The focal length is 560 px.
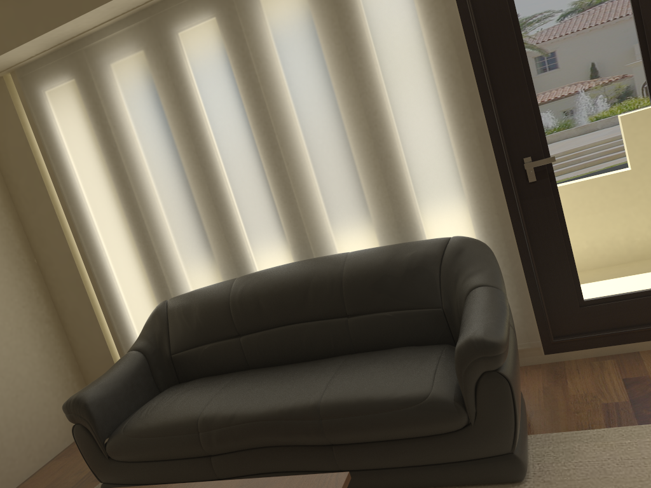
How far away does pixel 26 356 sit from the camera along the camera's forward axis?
3.93 meters

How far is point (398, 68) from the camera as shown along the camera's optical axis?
9.77ft

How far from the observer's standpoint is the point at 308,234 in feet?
11.1

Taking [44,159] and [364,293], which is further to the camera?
[44,159]

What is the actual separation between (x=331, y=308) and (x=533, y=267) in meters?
1.11

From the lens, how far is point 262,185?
11.2ft

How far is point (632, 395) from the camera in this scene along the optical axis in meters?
2.61

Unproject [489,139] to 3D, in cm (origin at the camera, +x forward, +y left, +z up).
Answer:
(293, -85, 54)

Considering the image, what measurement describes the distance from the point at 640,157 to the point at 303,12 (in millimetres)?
1893

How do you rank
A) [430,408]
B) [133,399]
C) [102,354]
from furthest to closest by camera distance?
[102,354]
[133,399]
[430,408]

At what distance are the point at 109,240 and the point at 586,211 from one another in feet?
9.87

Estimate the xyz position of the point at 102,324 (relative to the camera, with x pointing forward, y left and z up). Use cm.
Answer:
(416, 165, -59)

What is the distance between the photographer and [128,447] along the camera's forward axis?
2.87 meters

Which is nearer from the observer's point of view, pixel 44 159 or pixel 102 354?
pixel 44 159

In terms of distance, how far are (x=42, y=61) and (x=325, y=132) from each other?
6.51 feet

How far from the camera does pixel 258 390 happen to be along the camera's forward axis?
9.11 ft

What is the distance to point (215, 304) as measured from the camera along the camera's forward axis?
10.8ft

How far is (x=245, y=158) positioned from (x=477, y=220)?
1408 mm

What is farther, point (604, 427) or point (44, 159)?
point (44, 159)

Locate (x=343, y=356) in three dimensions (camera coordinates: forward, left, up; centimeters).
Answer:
(293, -9, -58)

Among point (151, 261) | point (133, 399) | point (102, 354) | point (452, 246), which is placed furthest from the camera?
point (102, 354)

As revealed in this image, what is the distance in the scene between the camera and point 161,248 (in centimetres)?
376

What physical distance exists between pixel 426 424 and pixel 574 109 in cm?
173
